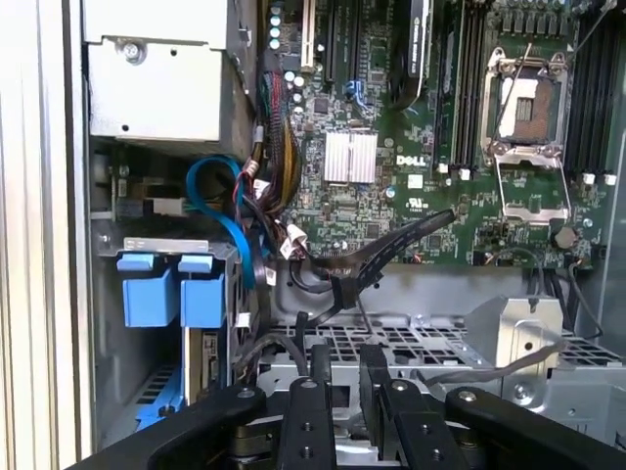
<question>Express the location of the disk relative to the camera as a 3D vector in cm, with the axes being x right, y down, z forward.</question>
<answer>(-6.2, 6.6, 21.6)</answer>
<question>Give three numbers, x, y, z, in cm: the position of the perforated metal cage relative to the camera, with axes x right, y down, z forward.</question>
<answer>(10.7, 8.9, 32.4)</answer>
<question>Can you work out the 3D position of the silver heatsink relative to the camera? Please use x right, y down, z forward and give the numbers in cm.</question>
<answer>(3.2, -6.9, 32.8)</answer>
